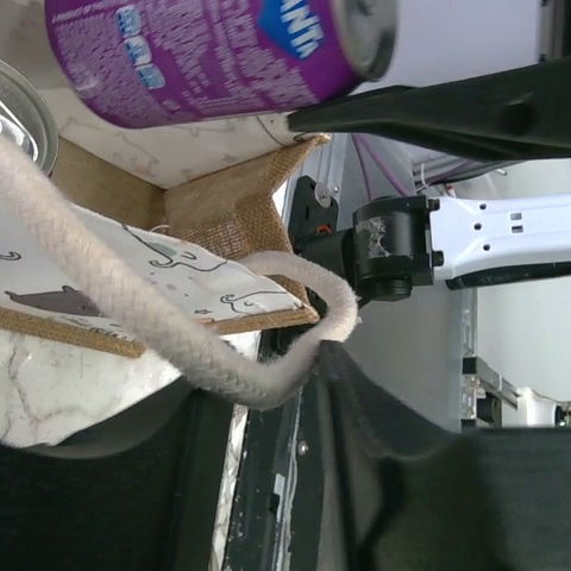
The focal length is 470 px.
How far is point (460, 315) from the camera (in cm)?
86.6
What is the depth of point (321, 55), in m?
0.13
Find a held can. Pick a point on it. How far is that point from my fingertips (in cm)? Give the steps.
Where the fingertips would meet: pixel (276, 349), depth ≈ 14.9 cm
Held can: pixel (212, 54), depth ≈ 13.6 cm
Ahead = object depth - fingertip depth = 13.6 - 14.9 = -1.3 cm
Right of the fingertips ≈ -1.8 cm
Down from the fingertips ≈ -8.8 cm
Straight-line distance = √(ahead² + right² + down²) = √((-1.3)² + (-1.8)² + (-8.8)²) = 9.1 cm
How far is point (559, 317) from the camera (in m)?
2.21
